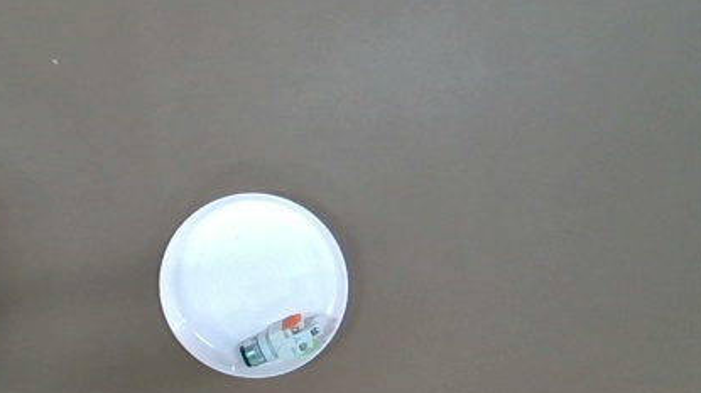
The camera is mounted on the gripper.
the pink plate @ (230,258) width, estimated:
18.6 cm.
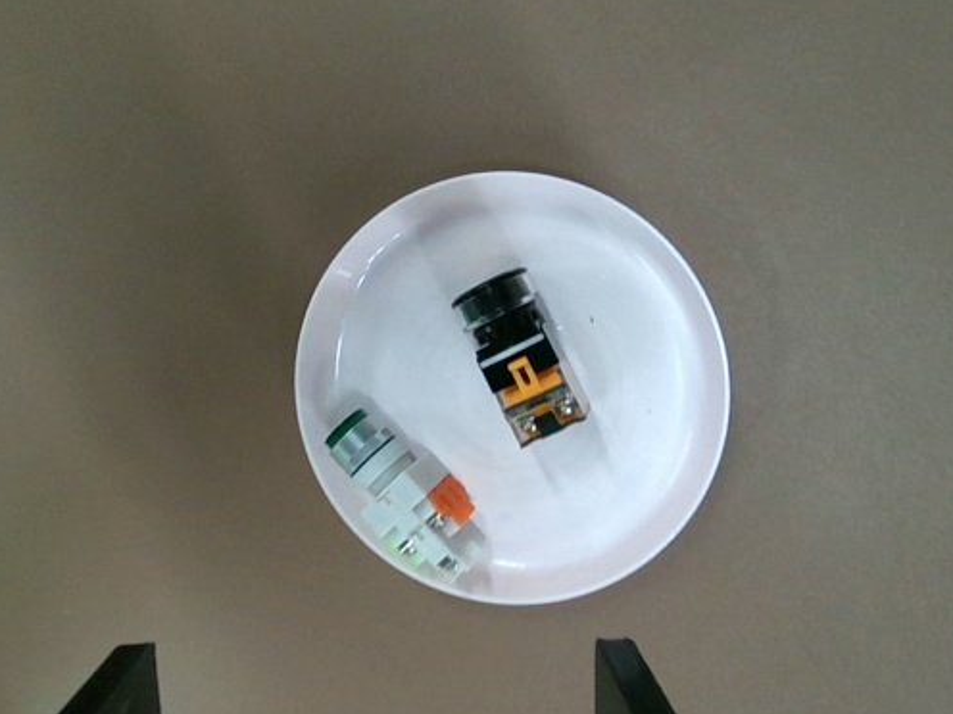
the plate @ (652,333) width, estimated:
18.5 cm.
